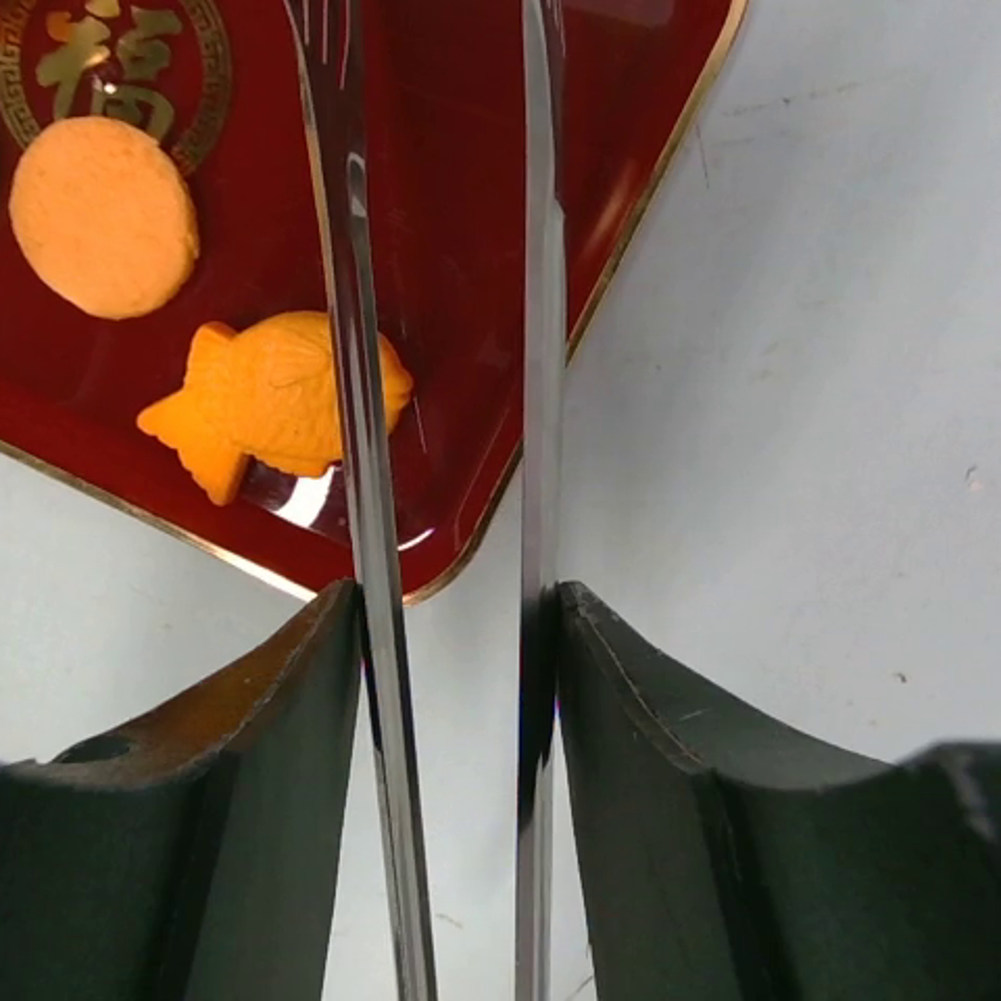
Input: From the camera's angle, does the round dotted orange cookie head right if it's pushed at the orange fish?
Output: yes
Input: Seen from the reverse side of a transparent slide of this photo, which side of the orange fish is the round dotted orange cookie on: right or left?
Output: right
